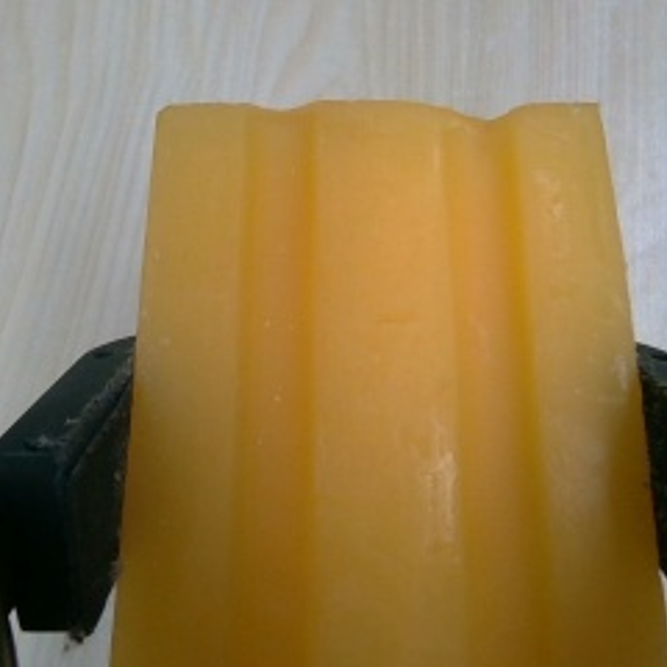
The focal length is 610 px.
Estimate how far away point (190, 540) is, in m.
0.074
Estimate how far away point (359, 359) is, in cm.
7.7
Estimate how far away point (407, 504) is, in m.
0.074
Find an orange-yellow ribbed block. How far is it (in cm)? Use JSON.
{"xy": [387, 507], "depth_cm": 7.4}
